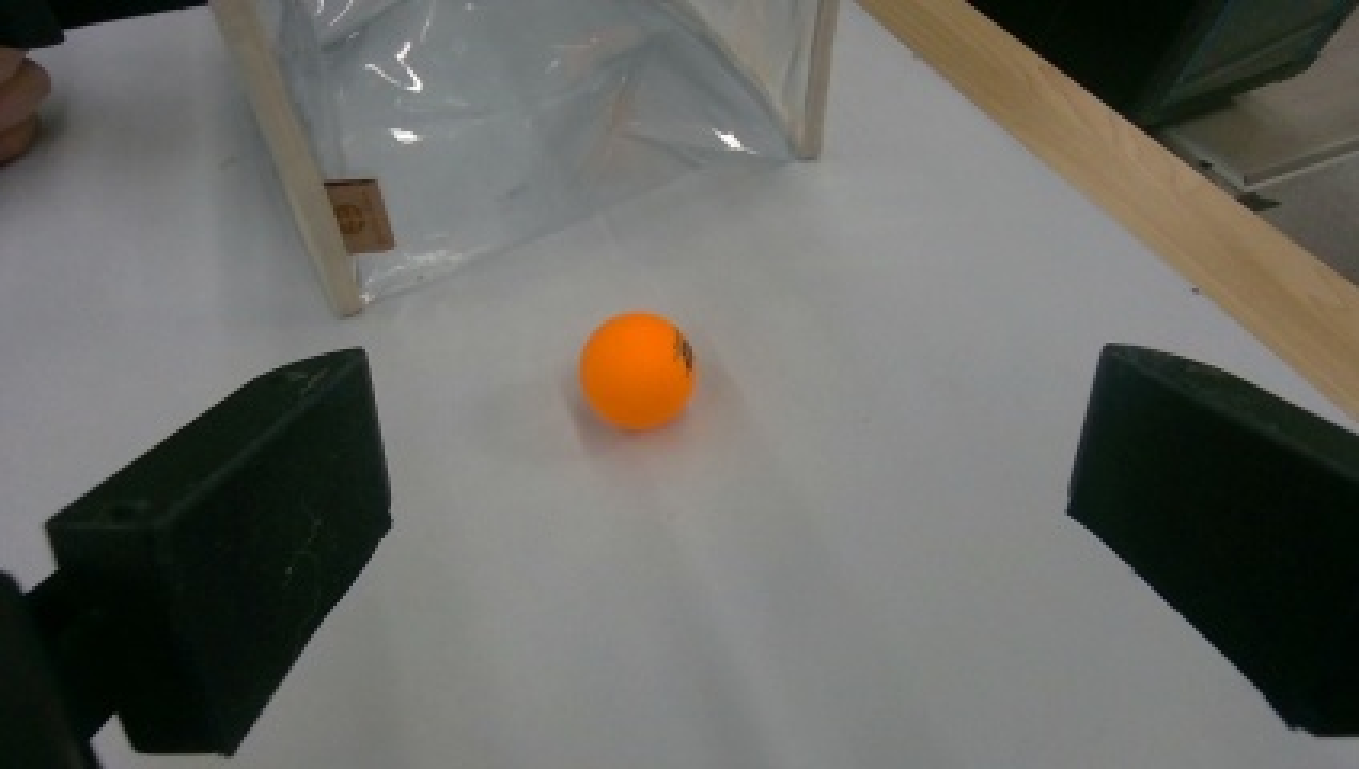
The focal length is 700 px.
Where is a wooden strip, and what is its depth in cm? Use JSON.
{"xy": [1155, 193], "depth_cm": 36.2}
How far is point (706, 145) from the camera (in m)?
0.345
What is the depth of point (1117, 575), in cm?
22.3
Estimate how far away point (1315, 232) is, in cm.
135.5
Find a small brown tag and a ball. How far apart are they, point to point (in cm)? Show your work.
Small brown tag: at (357, 213), depth ~ 24.9 cm
Ball: at (639, 373), depth ~ 22.8 cm
Difference across the image ~ 11.7 cm
Depth difference = 24.9 - 22.8 = 2.1 cm
Distance = sqrt(difference across the image**2 + depth difference**2) = sqrt(11.7**2 + 2.1**2) = 11.9 cm
